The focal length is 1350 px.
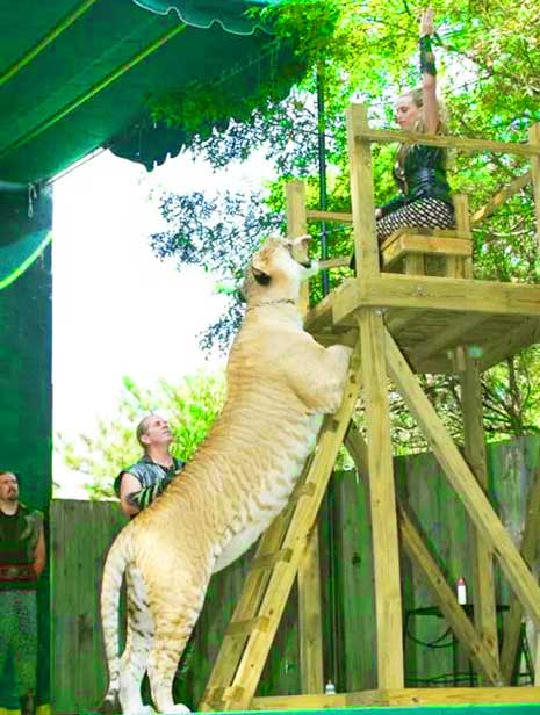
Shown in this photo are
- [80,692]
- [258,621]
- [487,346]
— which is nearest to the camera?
[258,621]

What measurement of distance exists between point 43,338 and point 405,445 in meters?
4.14

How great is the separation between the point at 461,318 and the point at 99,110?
478 centimetres

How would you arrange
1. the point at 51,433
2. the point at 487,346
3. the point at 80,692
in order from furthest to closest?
the point at 51,433, the point at 80,692, the point at 487,346

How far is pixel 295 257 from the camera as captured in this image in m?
6.50

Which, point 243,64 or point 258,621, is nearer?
point 258,621

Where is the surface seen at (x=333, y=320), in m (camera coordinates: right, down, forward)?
(0.29, -0.17, 6.25)

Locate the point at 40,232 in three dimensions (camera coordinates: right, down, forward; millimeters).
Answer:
(-1856, -1008, 10922)

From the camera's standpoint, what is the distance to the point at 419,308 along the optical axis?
237 inches

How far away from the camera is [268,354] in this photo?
614cm

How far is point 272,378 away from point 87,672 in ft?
11.9

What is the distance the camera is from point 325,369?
6.05 metres

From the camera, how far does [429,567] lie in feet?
22.8

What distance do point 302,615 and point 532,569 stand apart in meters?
1.30

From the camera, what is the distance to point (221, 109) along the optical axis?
11555mm

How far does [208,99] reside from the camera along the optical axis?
1139cm

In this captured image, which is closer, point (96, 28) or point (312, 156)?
point (96, 28)

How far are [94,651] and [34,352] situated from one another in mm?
2716

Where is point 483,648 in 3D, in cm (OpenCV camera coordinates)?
(106, 144, 671)

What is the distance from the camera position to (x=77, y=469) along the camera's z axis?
83.5 ft

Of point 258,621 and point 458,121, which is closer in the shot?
point 258,621

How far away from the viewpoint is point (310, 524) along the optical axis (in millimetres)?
5949

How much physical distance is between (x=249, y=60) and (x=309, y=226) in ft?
5.21
